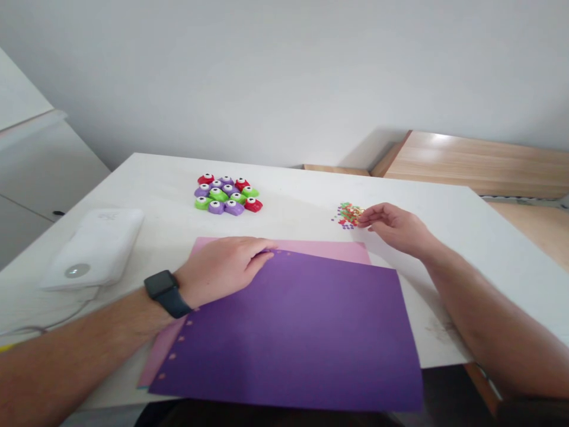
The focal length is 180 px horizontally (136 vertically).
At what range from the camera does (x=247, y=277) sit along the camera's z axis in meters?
0.245

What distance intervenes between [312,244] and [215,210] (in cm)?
19.4

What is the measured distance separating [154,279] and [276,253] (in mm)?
160

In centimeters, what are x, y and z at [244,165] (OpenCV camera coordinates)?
(-10.4, -16.4, 48.7)

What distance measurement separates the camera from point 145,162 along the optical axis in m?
0.433

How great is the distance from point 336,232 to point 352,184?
0.225 meters

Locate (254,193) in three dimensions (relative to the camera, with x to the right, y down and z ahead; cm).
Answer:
(-6.4, -5.6, 39.8)

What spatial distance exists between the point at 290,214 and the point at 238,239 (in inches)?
6.51

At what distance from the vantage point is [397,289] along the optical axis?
293mm

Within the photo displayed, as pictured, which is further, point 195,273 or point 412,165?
point 412,165

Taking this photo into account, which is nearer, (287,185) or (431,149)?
(287,185)

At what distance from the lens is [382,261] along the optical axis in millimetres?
328

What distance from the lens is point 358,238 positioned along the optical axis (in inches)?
14.20

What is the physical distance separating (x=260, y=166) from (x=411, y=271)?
17.83 inches

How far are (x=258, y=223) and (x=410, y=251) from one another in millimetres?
260

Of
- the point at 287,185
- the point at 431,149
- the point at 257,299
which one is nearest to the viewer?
the point at 257,299

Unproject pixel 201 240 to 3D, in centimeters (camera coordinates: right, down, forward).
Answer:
(-13.4, 5.7, 31.2)

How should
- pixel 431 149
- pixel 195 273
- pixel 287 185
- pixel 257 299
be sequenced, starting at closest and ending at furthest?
pixel 195 273
pixel 257 299
pixel 287 185
pixel 431 149

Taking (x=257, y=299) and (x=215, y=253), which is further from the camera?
(x=257, y=299)

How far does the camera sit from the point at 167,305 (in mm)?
187

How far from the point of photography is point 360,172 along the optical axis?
1044 mm

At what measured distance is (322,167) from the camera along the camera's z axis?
1.038 m

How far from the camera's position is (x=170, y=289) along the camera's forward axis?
0.190m
